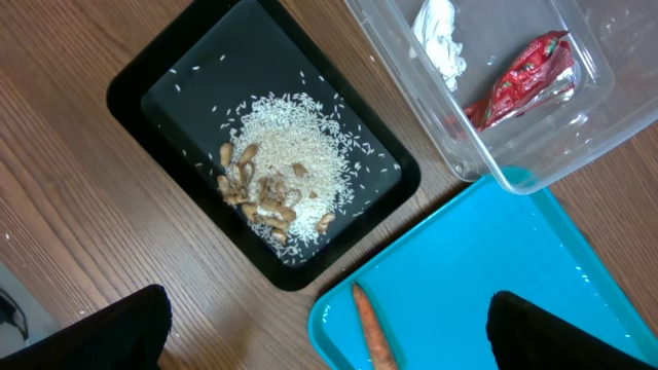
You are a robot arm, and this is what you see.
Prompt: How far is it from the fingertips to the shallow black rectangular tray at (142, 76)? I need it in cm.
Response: ~33.1 centimetres

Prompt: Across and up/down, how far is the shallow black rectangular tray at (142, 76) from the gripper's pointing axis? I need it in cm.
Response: 18.6 centimetres left / 2.5 centimetres up

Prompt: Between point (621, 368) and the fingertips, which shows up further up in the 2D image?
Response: the fingertips

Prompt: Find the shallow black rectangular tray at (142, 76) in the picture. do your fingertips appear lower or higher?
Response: lower

